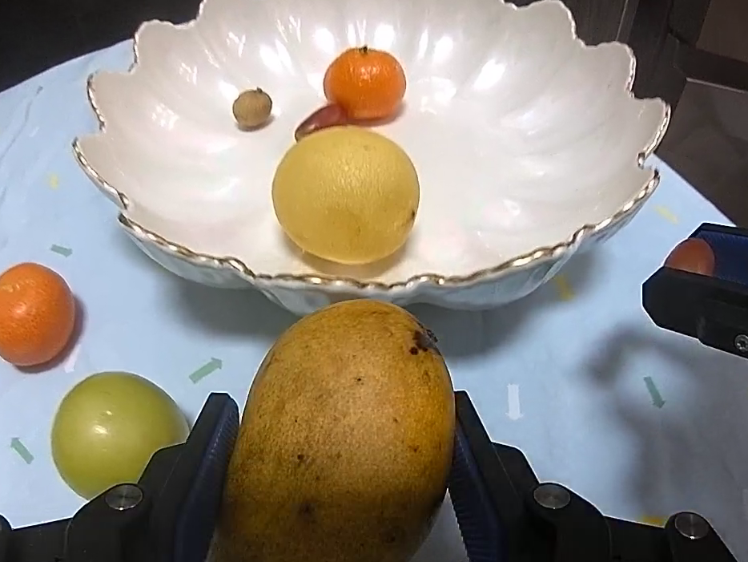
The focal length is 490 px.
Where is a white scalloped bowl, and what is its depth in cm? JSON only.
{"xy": [526, 132], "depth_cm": 26.2}
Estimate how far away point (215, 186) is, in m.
0.244
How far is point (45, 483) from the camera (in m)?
0.159
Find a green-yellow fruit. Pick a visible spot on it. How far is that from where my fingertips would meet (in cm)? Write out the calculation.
Where the fingertips would meet: pixel (335, 407), depth ~ 13.1 cm
Green-yellow fruit: pixel (343, 191), depth ~ 17.6 cm
Forward = object depth - fingertip depth = 17.6 - 13.1 = 4.5 cm
Right of the fingertips ~ 0.3 cm
Down from the fingertips ~ -6.6 cm
Straight-line distance = sqrt(forward**2 + right**2 + down**2) = sqrt(4.5**2 + 0.3**2 + (-6.6)**2) = 8.0 cm
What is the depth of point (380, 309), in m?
0.110
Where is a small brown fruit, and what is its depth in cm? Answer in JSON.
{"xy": [251, 107], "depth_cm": 26.6}
